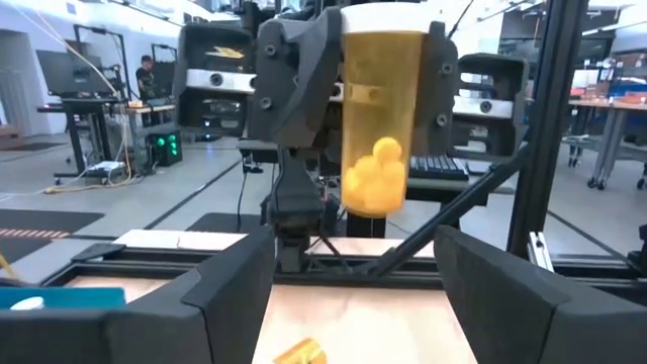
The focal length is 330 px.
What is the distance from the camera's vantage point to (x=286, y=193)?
19.51 inches

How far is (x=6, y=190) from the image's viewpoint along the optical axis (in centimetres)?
335.6

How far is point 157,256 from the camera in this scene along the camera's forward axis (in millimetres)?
577

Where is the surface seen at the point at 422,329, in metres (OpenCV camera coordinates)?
(0.128, 0.192, 0.433)

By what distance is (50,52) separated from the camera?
3393 millimetres

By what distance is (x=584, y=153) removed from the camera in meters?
5.16

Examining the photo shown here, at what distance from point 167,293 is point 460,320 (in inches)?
2.98

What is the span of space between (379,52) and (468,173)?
2.778ft

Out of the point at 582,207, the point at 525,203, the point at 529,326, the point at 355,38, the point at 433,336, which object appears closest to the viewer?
the point at 529,326

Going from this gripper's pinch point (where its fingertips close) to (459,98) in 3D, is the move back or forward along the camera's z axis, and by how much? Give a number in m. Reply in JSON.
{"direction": "forward", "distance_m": 0.063}

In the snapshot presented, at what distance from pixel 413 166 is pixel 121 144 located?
424.7cm

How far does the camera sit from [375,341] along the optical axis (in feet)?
1.35

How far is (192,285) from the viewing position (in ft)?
0.22

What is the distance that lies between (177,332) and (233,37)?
158 mm

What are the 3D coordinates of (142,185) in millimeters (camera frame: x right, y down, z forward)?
(-2085, 7, 3687)

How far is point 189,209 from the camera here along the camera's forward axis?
3.01 m

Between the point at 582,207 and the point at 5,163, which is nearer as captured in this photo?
the point at 582,207

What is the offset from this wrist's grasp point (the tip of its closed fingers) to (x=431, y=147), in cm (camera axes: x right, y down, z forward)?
(4.1, -3.7, 5.0)

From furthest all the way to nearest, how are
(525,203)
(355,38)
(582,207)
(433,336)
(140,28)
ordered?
(140,28)
(582,207)
(525,203)
(433,336)
(355,38)

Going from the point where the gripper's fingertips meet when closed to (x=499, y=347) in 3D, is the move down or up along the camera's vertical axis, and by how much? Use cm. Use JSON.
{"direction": "down", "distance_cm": 1.8}

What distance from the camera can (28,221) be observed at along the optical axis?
8.917ft

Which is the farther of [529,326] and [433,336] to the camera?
[433,336]

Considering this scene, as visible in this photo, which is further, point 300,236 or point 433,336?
point 300,236

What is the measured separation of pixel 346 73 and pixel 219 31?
100 millimetres

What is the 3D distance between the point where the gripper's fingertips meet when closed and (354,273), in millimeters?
431

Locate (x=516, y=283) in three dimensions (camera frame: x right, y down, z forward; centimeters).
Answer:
(4.0, 2.1, 6.8)

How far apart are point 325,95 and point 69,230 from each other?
10.575 feet
